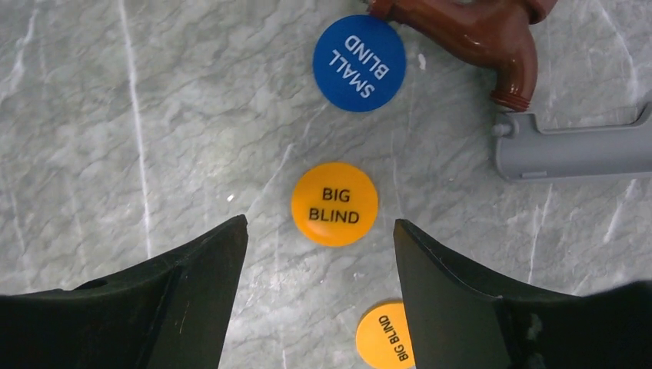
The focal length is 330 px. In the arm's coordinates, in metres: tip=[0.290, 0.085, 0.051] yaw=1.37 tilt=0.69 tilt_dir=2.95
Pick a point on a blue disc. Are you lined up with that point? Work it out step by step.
Blue disc: at (358, 59)
Going straight down, the gripper lands at: (323, 203)
Gap right in the image ≈ 0.019 m
Gap up in the image ≈ 0.077 m
Image right, in the arm's axes = (cos(yaw), sin(yaw)) = (cos(1.37), sin(1.37)) = (0.199, 0.980)
Image up, in the arm's axes = (-sin(yaw), cos(yaw)) = (-0.980, 0.199)
Move = gap right × image right + gap up × image up = 0.019 × (0.199, 0.980) + 0.077 × (-0.980, 0.199) = (-0.072, 0.034) m
Goal = tip + move = (0.290, 0.085) + (-0.072, 0.034) = (0.218, 0.119) m
Distance to move = √((-0.072)² + 0.034²) = 0.080 m
Lined up (within 0.02 m)? 0.080 ≥ 0.02, so no
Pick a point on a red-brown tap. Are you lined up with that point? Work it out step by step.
Red-brown tap: at (480, 28)
Going straight down, the gripper lands at: (323, 203)
Gap right in the image ≈ 0.075 m
Gap up in the image ≈ 0.088 m
Image right, in the arm's axes = (cos(yaw), sin(yaw)) = (cos(1.37), sin(1.37)) = (0.199, 0.980)
Image up, in the arm's axes = (-sin(yaw), cos(yaw)) = (-0.980, 0.199)
Move = gap right × image right + gap up × image up = 0.075 × (0.199, 0.980) + 0.088 × (-0.980, 0.199) = (-0.071, 0.091) m
Goal = tip + move = (0.290, 0.085) + (-0.071, 0.091) = (0.219, 0.176) m
Distance to move = √((-0.071)² + 0.091²) = 0.115 m
Lined up (within 0.02 m)? 0.115 ≥ 0.02, so no
